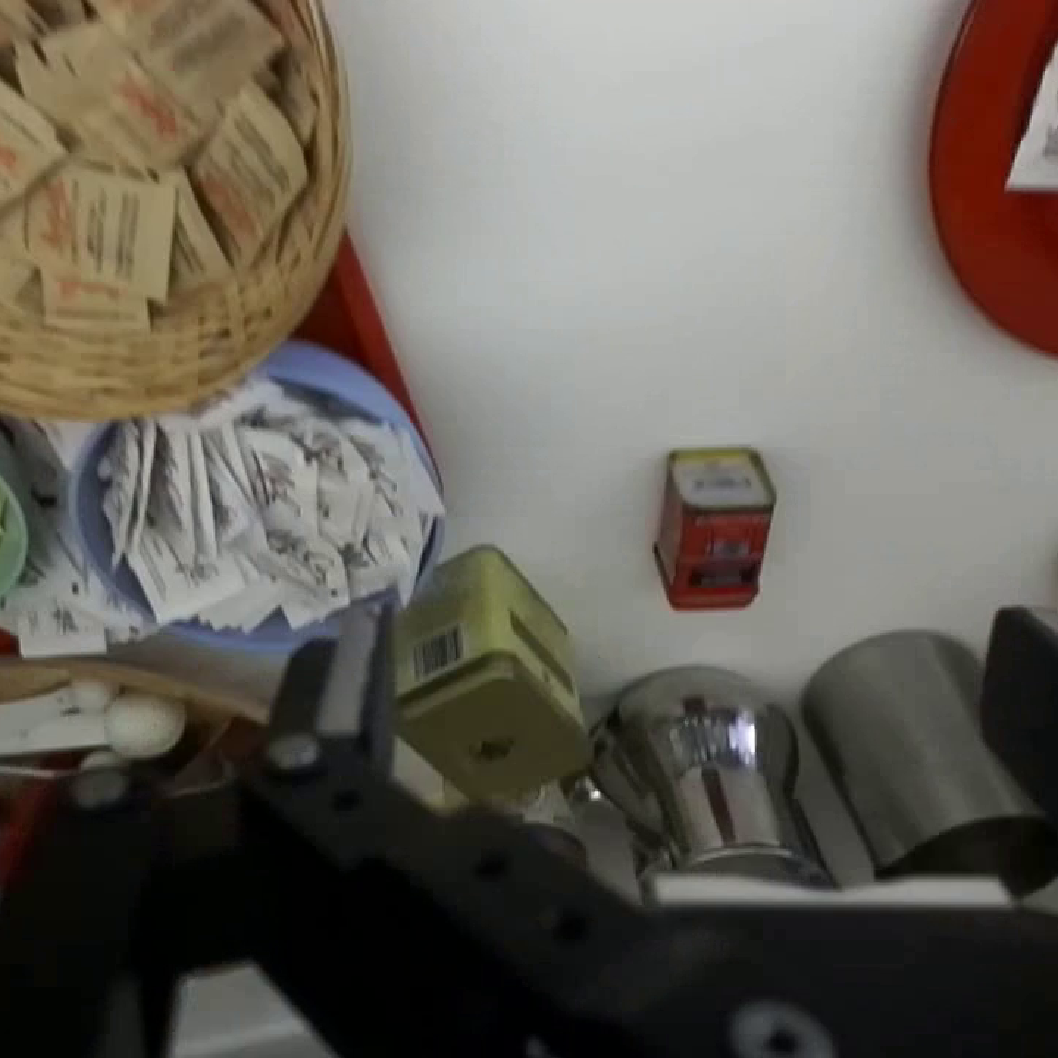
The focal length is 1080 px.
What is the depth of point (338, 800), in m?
0.107
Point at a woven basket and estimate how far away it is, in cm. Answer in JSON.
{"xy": [58, 373], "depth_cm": 44.3}
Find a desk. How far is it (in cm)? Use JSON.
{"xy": [567, 177], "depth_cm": 43.6}
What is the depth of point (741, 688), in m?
0.617
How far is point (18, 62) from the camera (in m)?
0.380
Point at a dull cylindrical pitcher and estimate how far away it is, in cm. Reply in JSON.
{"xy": [908, 751], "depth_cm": 56.7}
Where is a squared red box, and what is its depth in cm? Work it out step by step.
Pixel: (716, 531)
Edge pixels: (703, 610), (725, 447)
Size in the image = √((725 − 703)² + (610 − 447)²) = 164 px
Physical size ≈ 8.1 cm
Distance from the camera = focal length × physical size ÷ size in the image = 1080 × 8.1 ÷ 164 = 53.3 cm
